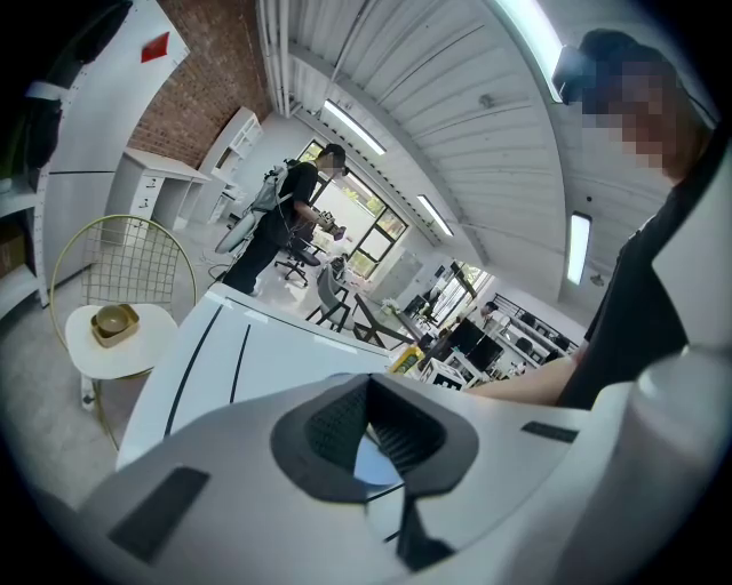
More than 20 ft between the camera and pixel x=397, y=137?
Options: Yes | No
No
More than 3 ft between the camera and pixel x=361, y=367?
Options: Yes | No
No
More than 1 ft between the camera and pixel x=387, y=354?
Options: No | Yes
Yes
